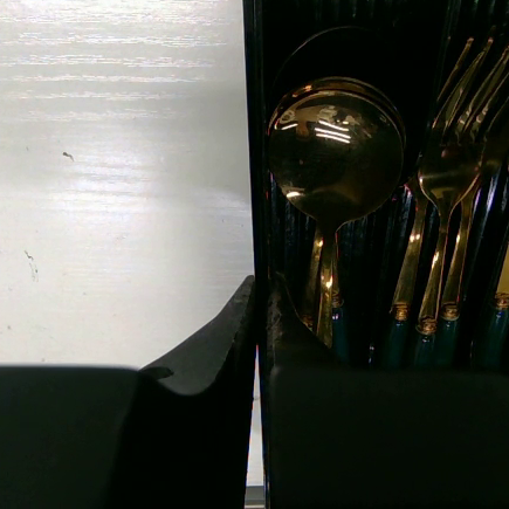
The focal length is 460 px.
**Question:** my fingertips and the spoon at (335, 129): how far apart (millimeters)? Digits only.
**Answer:** 54

